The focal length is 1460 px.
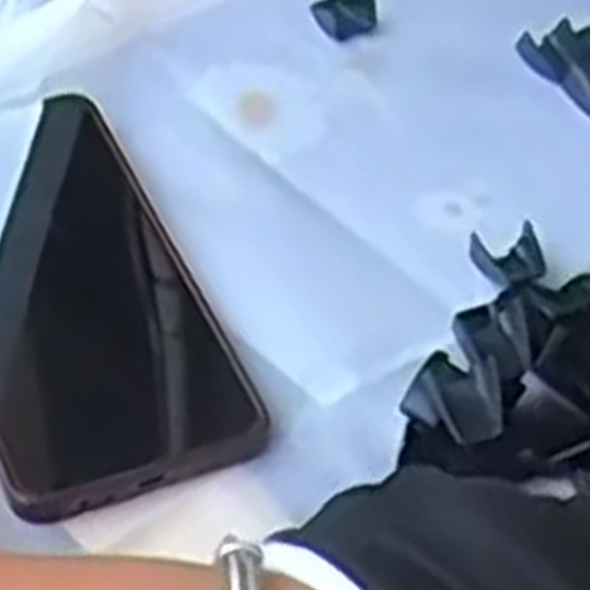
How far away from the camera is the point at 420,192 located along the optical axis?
1.634ft

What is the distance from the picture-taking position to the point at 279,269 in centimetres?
46.6

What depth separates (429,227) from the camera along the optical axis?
0.486 meters

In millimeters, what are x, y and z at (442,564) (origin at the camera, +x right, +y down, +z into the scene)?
(30, 56, 303)

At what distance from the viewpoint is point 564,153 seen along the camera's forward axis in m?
0.517

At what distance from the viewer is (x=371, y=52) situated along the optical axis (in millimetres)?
552

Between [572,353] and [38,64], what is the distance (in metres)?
0.214

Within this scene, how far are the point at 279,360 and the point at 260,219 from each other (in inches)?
2.50

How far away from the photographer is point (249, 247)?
0.473 metres

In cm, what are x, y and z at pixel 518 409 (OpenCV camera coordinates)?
(6.1, 3.2, 40.9)

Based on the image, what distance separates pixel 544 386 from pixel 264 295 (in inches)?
3.68

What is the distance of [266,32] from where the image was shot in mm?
546

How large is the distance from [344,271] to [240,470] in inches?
3.47

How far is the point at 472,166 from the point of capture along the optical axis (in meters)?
0.510

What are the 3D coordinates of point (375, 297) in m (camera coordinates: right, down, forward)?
(0.025, 0.001, 0.460)

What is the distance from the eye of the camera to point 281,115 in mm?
521
